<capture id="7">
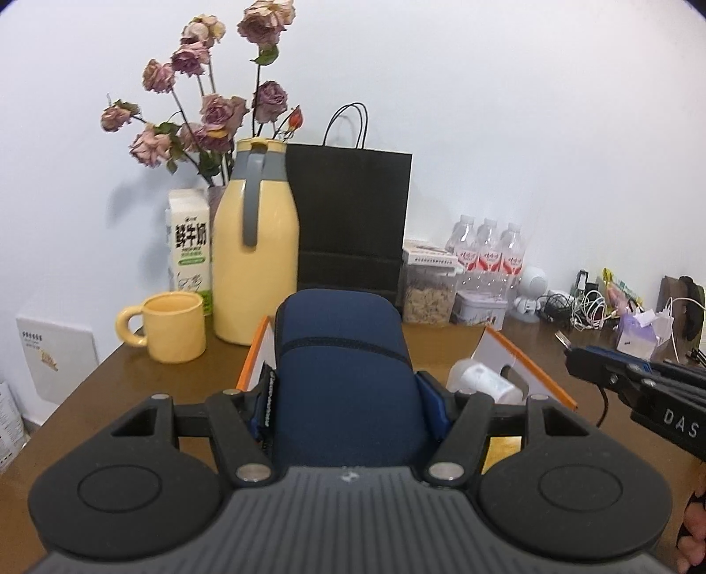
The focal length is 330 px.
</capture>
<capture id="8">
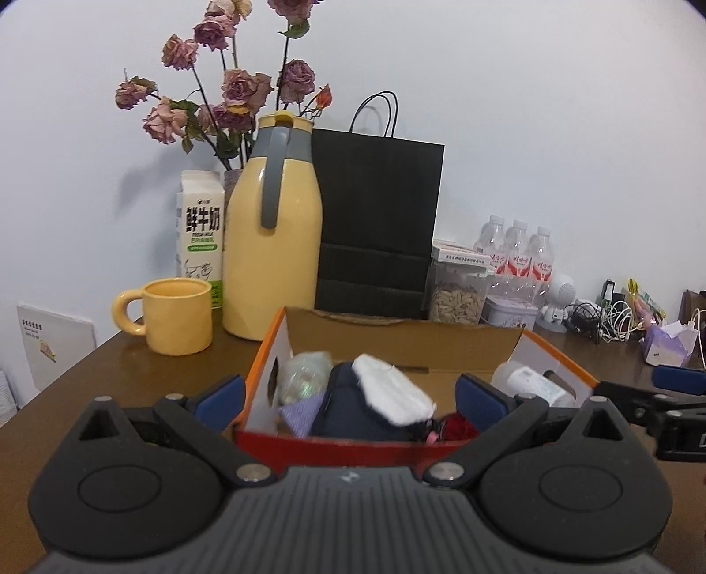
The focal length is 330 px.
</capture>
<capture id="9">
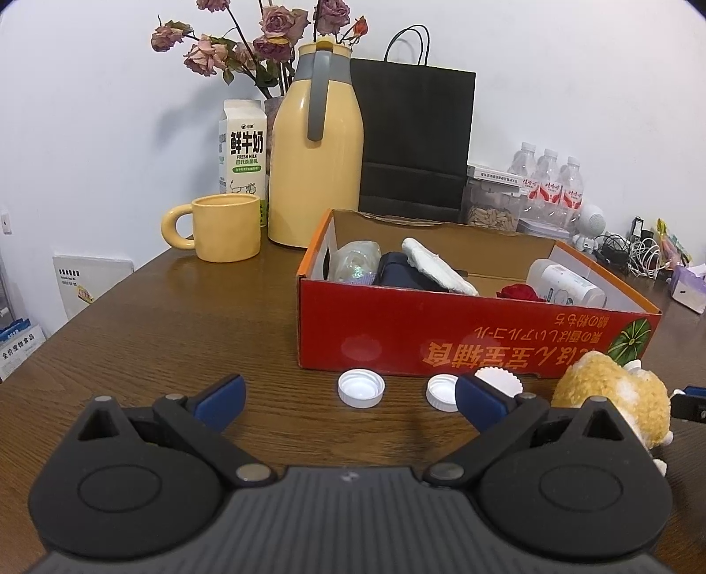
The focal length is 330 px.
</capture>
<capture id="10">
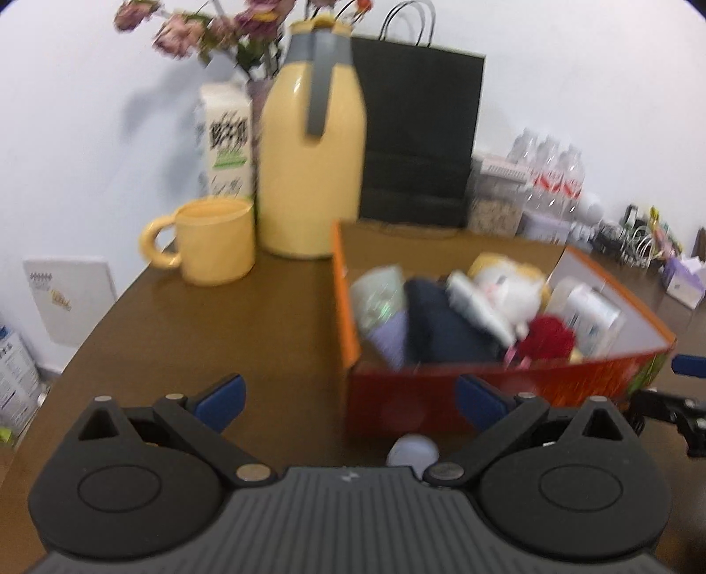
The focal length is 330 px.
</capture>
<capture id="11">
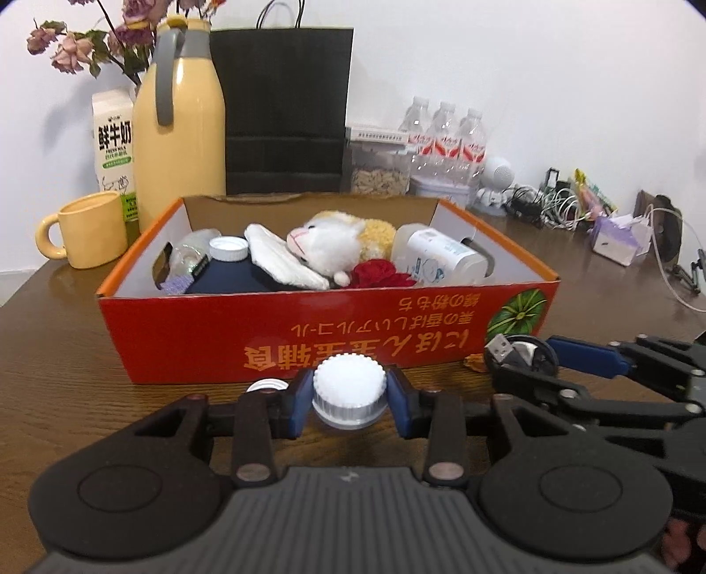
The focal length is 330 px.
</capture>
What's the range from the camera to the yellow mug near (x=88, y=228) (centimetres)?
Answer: 29.7
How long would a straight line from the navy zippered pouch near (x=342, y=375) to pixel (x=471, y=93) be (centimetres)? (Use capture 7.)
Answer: 76.1
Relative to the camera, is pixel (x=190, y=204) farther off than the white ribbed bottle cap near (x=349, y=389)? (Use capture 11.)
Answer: yes
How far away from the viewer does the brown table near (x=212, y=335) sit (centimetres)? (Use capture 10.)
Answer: 28.1
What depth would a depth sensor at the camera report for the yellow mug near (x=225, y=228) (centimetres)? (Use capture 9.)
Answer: 38.8
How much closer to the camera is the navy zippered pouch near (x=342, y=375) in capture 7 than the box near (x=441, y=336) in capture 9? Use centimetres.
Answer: 8.8
